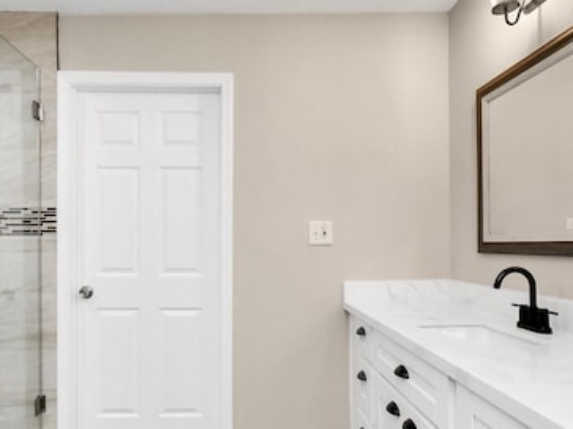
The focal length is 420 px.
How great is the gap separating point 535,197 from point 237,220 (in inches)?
50.7

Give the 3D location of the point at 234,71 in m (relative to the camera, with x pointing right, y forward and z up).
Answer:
(-0.28, 2.23, 0.73)

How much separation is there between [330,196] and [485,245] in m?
0.75

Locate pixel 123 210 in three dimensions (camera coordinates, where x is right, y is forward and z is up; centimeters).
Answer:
(-87, 219, 2)

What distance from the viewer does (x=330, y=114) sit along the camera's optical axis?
7.42 feet

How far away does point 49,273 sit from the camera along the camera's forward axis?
2.07 m

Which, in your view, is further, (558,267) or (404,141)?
(404,141)

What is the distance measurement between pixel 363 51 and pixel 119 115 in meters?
1.33

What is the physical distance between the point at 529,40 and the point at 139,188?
1848 millimetres

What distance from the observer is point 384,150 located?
90.0 inches

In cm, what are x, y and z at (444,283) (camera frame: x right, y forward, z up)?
(81, 225, -36)

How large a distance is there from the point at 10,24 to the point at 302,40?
1502 mm

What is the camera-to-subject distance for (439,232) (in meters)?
2.29

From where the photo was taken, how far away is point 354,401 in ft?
6.93

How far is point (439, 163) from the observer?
91.2 inches

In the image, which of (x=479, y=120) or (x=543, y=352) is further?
(x=479, y=120)

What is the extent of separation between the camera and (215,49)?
2232 millimetres

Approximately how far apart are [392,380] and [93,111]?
1.94m

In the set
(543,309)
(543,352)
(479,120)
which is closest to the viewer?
(543,352)

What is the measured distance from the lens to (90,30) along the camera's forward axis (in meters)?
2.18

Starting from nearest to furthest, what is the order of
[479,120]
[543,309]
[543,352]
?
[543,352]
[543,309]
[479,120]

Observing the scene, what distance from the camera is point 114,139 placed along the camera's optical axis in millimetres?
2212
